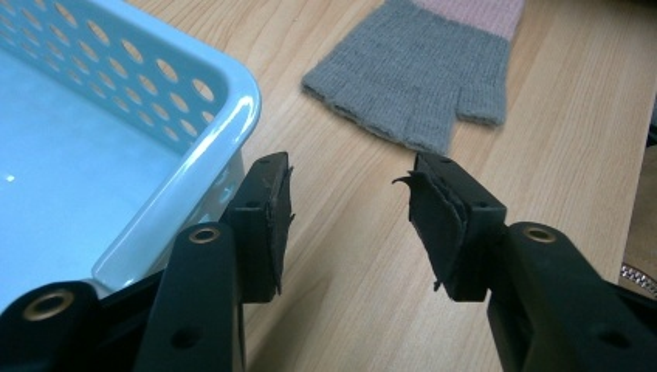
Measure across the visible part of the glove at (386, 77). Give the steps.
Real span ≈ 13.1 cm
Opposite edges: (304, 77), (505, 77)
Apparent span = 505 - 304 = 201 px
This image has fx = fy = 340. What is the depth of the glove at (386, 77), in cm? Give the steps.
Depth = focal length * real span / apparent span = 340 * 13.1 / 201 = 22.2 cm
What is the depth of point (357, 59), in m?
0.212
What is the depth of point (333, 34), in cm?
22.3
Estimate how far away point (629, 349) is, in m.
0.047
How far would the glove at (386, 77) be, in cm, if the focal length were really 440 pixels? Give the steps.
Depth = focal length * real span / apparent span = 440 * 13.1 / 201 = 28.7 cm
